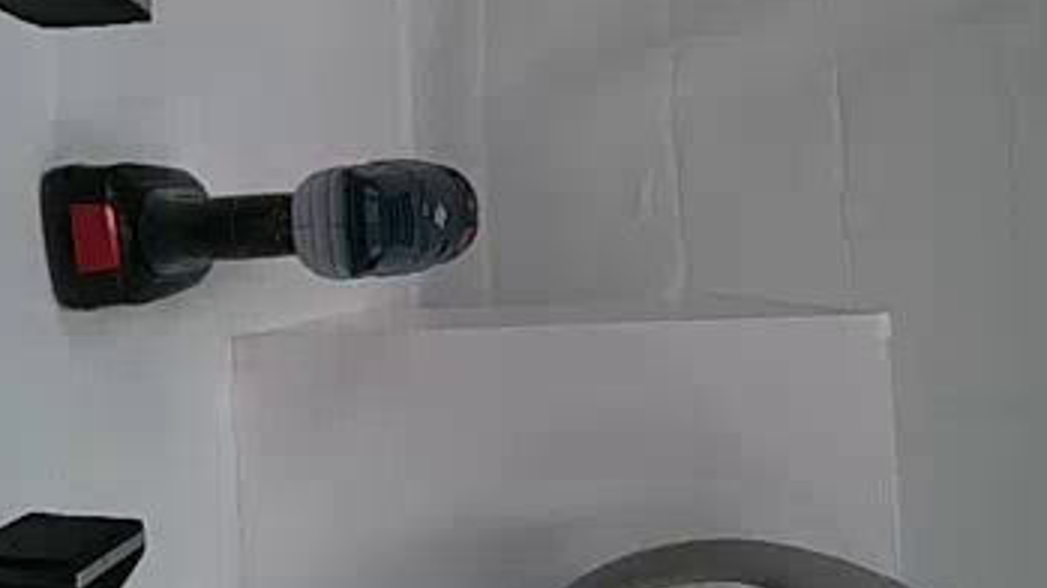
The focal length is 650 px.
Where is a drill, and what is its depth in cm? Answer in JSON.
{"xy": [379, 220], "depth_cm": 23.4}
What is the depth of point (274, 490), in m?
0.418
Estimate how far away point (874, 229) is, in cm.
92.5
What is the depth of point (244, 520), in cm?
42.1
